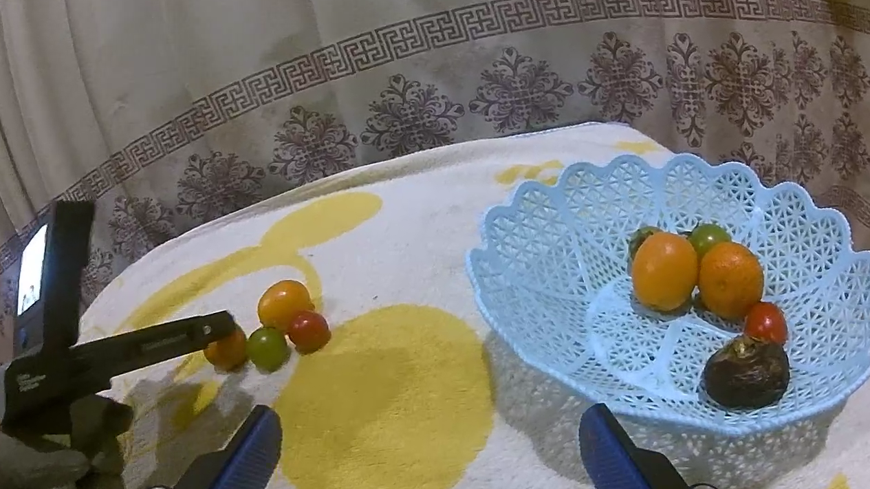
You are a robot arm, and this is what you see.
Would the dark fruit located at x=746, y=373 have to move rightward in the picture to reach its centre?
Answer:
No.
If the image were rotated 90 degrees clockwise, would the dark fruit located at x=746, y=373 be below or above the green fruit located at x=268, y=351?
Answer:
Below.
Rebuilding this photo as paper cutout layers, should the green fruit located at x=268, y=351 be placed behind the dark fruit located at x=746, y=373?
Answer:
Yes.
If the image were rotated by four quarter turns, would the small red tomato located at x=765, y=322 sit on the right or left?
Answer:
Right.
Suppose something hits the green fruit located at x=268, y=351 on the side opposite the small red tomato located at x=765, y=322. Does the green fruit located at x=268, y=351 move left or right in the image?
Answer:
Right.
